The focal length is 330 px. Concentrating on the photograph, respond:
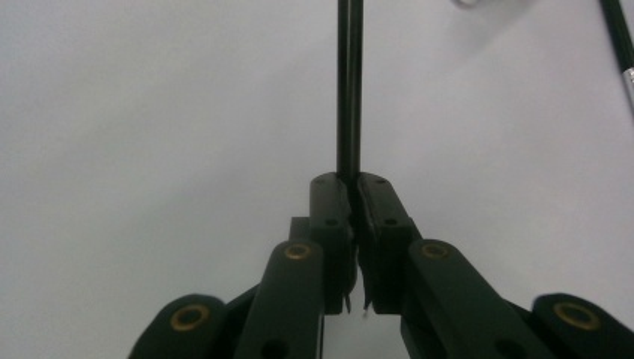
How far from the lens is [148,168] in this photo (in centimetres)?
14.0

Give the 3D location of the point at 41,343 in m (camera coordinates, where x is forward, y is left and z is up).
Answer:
(0.121, 0.104, -0.061)

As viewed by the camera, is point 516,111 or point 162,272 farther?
point 516,111

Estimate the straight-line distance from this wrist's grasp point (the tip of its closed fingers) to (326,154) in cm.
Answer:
4.2

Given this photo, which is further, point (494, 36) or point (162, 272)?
point (494, 36)

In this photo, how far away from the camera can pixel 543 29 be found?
180mm

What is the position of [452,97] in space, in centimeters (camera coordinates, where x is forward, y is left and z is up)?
(16.4, -6.8, 4.2)

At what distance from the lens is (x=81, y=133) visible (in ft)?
0.460

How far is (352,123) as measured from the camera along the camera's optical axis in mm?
81

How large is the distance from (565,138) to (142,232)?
208 millimetres

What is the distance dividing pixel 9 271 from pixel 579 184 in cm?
25.5

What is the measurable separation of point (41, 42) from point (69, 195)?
0.243ft

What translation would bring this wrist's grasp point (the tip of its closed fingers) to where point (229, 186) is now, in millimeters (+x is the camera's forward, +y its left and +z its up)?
(29, 48, 5)

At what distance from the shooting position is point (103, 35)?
0.151 metres

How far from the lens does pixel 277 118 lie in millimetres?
151

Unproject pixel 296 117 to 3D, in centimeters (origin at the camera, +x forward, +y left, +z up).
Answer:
(15.3, 1.0, 2.9)

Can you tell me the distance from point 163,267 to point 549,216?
0.581 feet

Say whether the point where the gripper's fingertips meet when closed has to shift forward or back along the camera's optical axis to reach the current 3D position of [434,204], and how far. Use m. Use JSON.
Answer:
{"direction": "forward", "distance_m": 0.037}

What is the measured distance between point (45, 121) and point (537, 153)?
230 mm

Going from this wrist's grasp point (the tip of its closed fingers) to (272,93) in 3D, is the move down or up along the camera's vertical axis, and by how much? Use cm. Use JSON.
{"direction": "up", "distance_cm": 4.9}

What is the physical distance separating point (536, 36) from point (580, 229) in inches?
4.18

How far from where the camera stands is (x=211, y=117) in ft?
0.487

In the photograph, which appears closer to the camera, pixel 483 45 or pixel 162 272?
pixel 162 272

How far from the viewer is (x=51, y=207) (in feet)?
0.434

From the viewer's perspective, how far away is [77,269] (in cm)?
12.8
